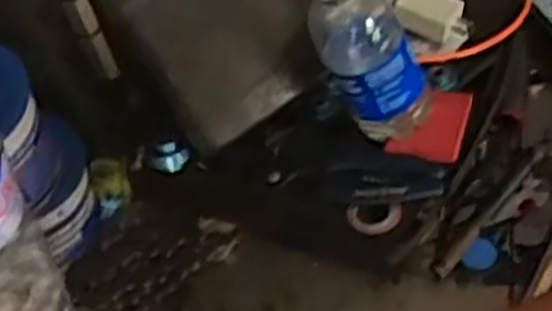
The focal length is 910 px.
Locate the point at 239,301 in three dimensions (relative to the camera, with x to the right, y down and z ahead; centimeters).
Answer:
(-2.9, 11.4, 71.1)

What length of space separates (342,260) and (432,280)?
0.234ft

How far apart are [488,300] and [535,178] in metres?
0.115

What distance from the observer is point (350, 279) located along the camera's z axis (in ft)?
2.330

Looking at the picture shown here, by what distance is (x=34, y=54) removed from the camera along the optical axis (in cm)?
68.8

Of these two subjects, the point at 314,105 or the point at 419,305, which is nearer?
the point at 419,305

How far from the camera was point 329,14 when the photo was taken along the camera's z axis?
26.01 inches

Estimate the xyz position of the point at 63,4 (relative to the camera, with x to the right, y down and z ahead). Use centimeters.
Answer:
(-15.6, -11.1, 67.1)

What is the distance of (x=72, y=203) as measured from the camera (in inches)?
27.25

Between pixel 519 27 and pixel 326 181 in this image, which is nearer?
pixel 326 181

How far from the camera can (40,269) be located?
0.683 metres

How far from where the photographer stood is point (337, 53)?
67.8 cm

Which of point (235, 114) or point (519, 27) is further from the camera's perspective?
point (519, 27)

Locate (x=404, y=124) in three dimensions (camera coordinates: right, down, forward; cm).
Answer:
(10.1, -2.4, 71.8)

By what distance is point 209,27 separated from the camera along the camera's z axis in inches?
27.56

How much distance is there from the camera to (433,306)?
2.265ft

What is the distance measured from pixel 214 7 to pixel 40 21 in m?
0.131

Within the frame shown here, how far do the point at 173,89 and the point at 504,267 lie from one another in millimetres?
293

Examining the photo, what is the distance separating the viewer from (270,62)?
722 mm

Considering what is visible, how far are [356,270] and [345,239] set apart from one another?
0.104ft

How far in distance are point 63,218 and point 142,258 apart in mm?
71
